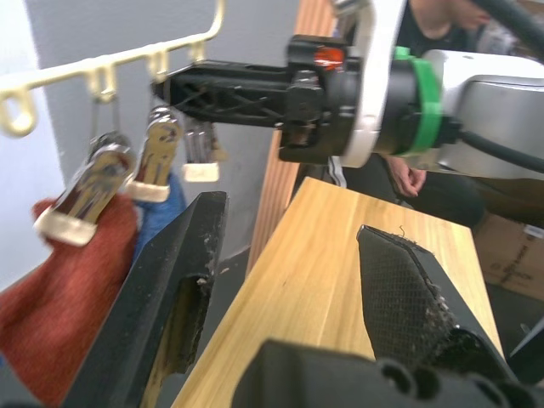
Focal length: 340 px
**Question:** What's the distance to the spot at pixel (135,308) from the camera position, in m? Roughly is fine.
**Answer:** approx. 0.06 m

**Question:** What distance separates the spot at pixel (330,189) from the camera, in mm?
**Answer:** approx. 529 mm

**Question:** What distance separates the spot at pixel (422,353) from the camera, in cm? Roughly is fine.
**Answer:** approx. 7 cm

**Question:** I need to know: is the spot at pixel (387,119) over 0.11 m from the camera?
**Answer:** yes

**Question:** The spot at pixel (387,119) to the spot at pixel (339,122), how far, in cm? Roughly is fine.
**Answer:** approx. 2 cm

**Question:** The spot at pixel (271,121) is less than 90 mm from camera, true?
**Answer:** no

